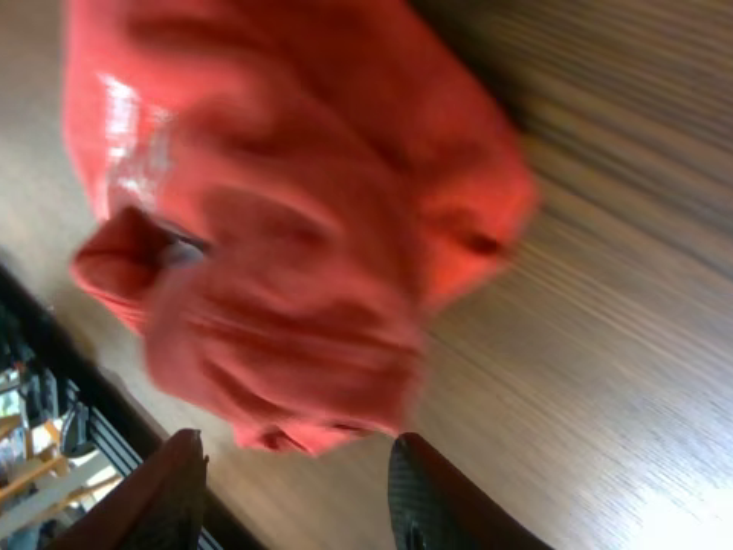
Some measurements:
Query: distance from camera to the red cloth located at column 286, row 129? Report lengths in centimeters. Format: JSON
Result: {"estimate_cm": 14.9}
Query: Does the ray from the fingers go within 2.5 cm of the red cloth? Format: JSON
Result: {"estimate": false}
